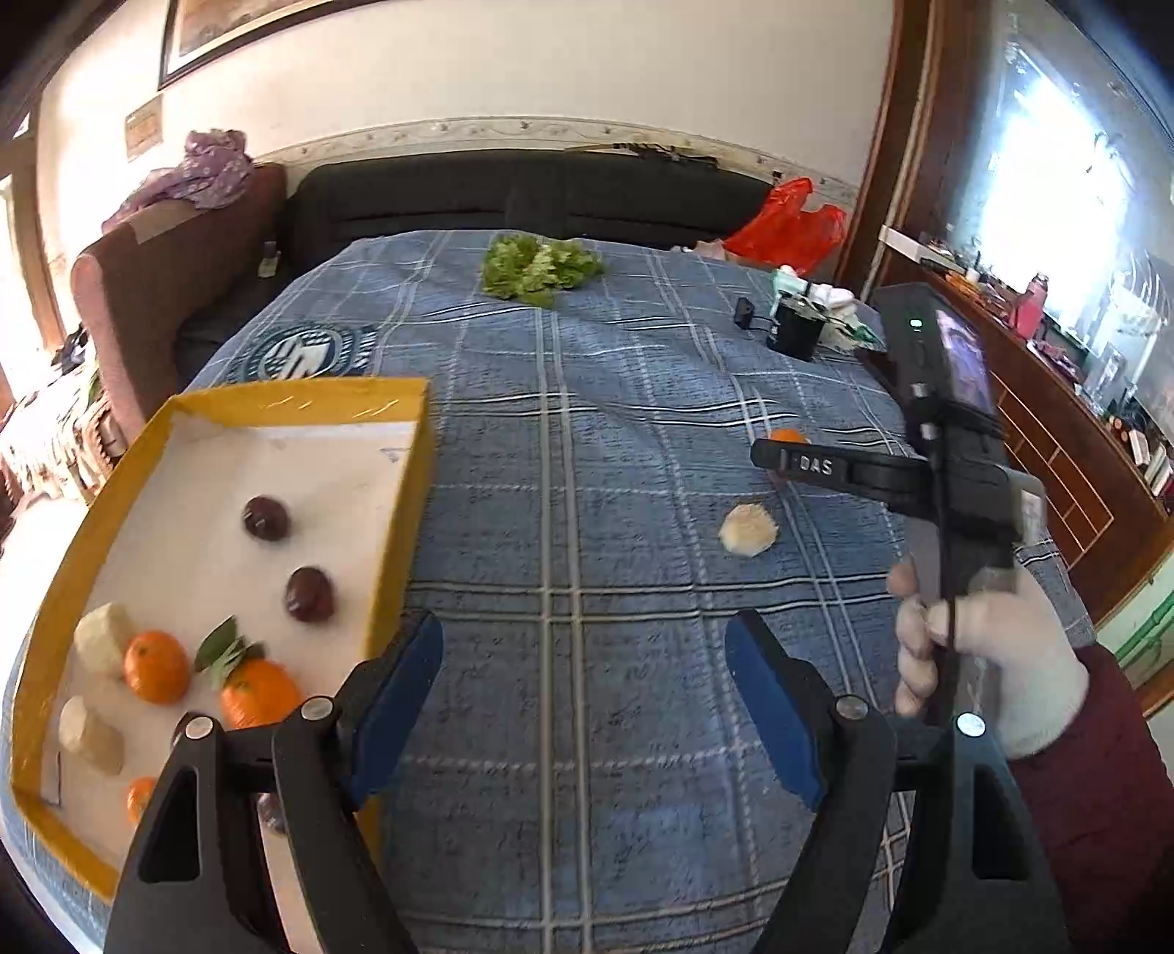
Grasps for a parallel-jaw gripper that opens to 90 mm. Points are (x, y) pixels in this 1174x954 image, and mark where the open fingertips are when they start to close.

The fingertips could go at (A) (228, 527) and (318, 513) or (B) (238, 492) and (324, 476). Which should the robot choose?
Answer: A

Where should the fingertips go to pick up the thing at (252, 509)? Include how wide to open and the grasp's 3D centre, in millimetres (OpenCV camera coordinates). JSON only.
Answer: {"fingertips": [[230, 518], [315, 534]], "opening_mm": 65, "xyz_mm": [-176, 18, 208]}

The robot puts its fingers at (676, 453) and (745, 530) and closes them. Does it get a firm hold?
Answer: No

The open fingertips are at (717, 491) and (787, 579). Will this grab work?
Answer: Yes

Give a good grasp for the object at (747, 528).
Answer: [[724, 569], [762, 503]]

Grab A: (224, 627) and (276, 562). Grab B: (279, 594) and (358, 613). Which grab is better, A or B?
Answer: B

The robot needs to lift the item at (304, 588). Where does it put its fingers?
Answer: [[277, 633], [353, 575]]

